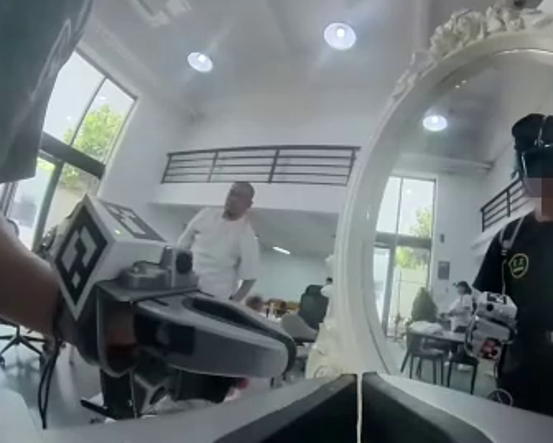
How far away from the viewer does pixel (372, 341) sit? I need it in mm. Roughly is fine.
Roughly 351 mm.
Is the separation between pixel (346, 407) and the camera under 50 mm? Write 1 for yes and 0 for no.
0
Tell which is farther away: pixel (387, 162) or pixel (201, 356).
Pixel (387, 162).
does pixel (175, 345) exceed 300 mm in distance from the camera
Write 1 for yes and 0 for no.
0
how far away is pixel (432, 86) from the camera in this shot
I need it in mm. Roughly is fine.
Roughly 357 mm.
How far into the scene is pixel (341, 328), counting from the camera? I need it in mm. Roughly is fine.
Roughly 390 mm.
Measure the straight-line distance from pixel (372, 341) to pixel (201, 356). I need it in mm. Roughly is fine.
Roughly 311 mm.
